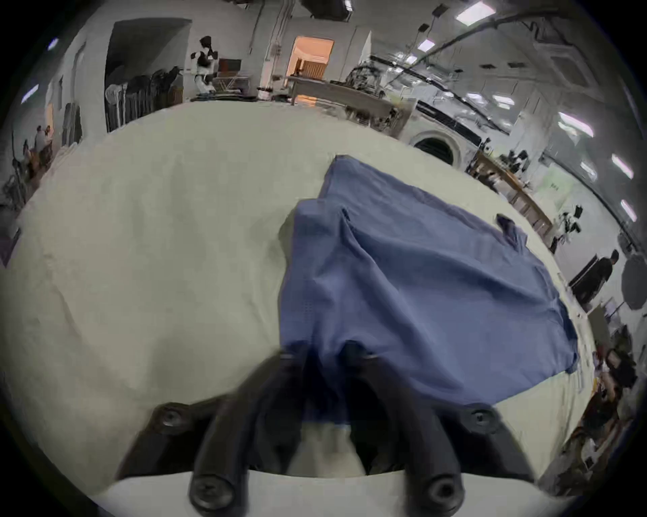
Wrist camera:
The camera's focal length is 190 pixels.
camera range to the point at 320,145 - 12.3 in
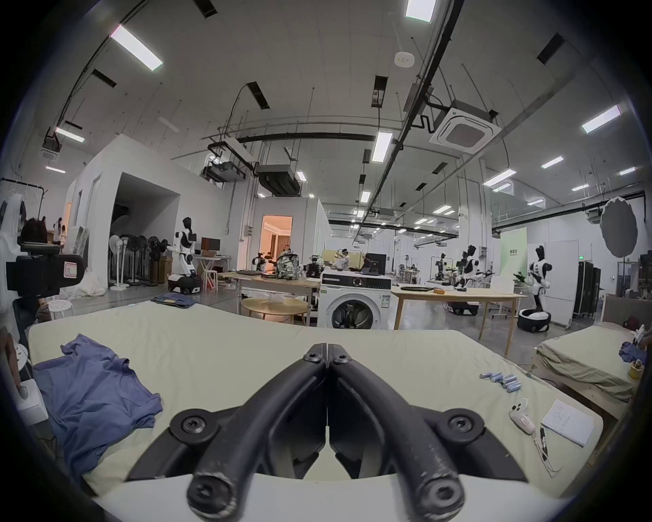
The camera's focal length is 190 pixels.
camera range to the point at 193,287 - 127.1 in
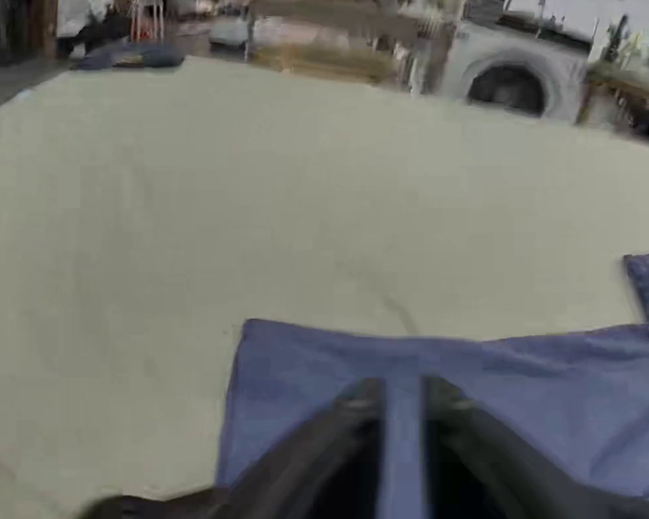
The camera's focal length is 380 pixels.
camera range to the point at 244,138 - 21.8 in
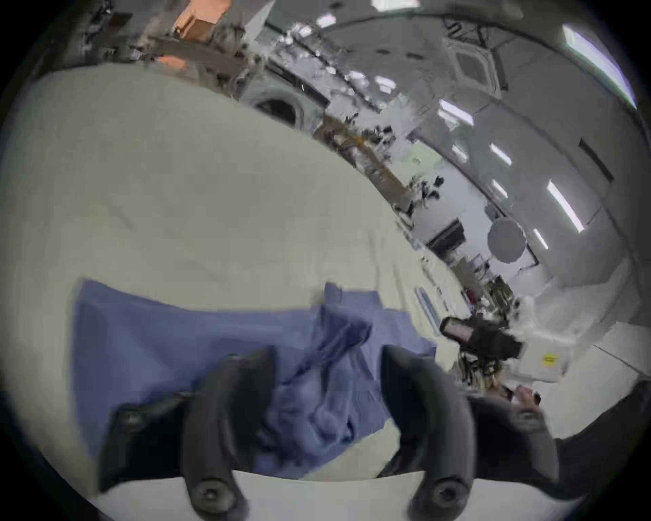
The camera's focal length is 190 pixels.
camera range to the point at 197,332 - 4.3 in
